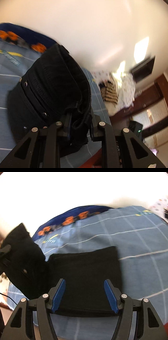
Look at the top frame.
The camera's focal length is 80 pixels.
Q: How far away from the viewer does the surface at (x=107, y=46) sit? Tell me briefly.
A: The camera sees the surface at (x=107, y=46) at a depth of 71.7 cm.
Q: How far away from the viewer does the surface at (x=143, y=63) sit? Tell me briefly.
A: The camera sees the surface at (x=143, y=63) at a depth of 113.5 cm.
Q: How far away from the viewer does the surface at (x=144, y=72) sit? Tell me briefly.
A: The camera sees the surface at (x=144, y=72) at a depth of 128.8 cm.
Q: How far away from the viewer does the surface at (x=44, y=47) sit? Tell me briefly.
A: The camera sees the surface at (x=44, y=47) at a depth of 36.7 cm.
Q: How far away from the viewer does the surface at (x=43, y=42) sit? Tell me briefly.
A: The camera sees the surface at (x=43, y=42) at a depth of 35.7 cm.
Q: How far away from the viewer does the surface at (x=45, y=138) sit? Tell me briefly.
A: The camera sees the surface at (x=45, y=138) at a depth of 5.7 cm.
